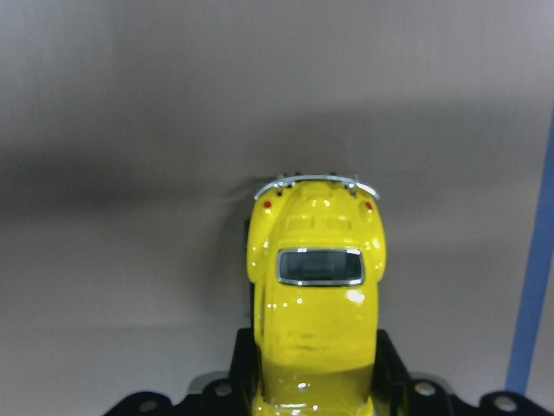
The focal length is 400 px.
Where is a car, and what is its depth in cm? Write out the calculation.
Location: (316, 246)
Opposite edges: (254, 295), (377, 294)
Apparent span = √((377 - 254)² + (295 - 294)²) = 123 px
Real span ≈ 3.9 cm
Distance from the camera = focal length · real span / apparent span = 400 · 3.9 / 123 = 12.7 cm
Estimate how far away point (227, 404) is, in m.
0.103
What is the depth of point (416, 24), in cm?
12.8
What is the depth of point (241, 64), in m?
0.131
